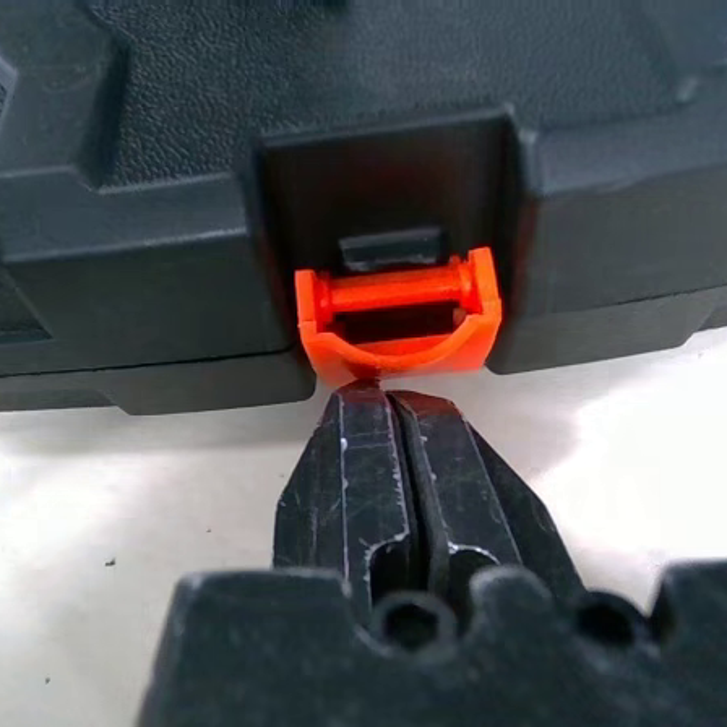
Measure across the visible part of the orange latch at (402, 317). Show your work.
Physical span ≈ 2.8 cm
Edge pixels: (299, 330), (500, 306)
Span in the image = √((500 - 299)² + (330 - 306)²) = 202 px
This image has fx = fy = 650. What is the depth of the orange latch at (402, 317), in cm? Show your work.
Depth = focal length · physical span / span in the image = 650 · 2.8 / 202 = 9.0 cm
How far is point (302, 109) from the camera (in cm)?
7.9
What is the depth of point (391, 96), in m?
0.079
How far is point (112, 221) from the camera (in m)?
0.078
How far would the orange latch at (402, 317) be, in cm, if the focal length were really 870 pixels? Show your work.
Depth = focal length · physical span / span in the image = 870 · 2.8 / 202 = 12.1 cm
